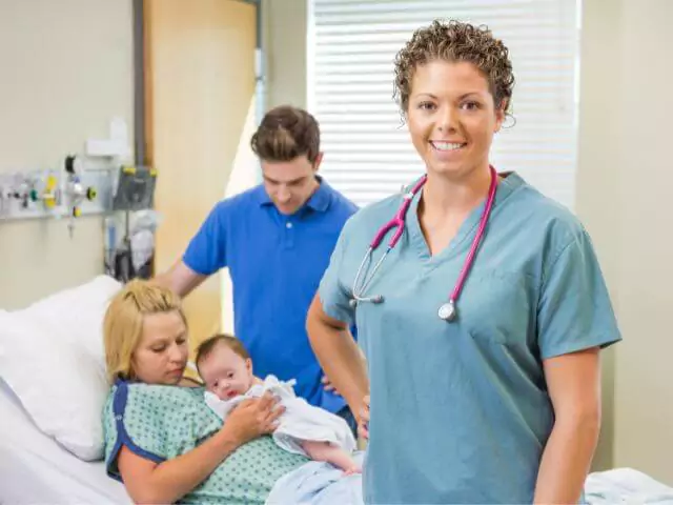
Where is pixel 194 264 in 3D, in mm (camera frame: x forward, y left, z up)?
(2512, 387, -33)

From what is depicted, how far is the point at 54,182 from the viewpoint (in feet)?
8.34

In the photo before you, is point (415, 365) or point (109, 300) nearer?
point (415, 365)

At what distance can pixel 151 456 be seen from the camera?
189 cm

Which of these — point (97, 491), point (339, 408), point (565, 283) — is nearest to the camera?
point (565, 283)

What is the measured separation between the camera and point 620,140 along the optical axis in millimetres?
3283

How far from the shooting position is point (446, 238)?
1311 mm

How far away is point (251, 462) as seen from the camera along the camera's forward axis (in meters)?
1.96

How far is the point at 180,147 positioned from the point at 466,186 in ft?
6.79

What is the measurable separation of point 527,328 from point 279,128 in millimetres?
1188

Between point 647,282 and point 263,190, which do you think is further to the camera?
point 647,282

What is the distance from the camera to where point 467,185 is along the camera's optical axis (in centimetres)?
129

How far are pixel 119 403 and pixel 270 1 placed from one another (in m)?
2.30

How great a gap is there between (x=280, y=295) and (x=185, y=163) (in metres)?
1.04

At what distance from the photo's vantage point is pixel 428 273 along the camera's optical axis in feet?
4.18

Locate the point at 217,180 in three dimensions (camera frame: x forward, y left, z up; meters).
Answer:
(3.47, 0.45, 0.27)

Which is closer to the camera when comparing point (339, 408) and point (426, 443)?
point (426, 443)

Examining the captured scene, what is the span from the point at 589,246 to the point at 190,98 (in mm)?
2299

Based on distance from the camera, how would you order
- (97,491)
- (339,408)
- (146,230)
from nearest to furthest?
(97,491), (339,408), (146,230)

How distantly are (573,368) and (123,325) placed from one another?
1182 millimetres

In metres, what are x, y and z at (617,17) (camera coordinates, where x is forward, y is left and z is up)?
(3.38, -1.03, 0.86)

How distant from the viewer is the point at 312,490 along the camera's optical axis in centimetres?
190

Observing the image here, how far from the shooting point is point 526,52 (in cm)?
355
